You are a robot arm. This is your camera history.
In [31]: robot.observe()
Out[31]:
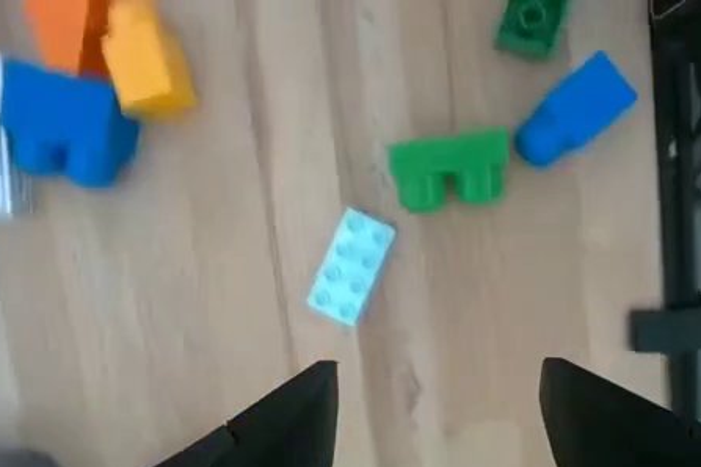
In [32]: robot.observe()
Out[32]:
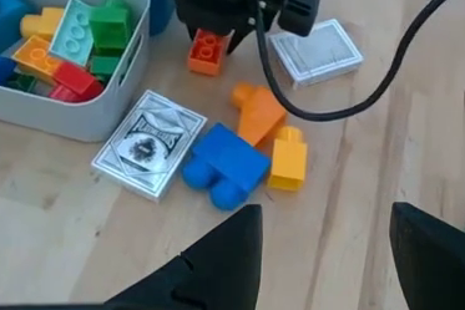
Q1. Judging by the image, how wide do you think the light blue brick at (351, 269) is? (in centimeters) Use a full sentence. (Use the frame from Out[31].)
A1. The true width of the light blue brick at (351, 269) is 3 centimeters.

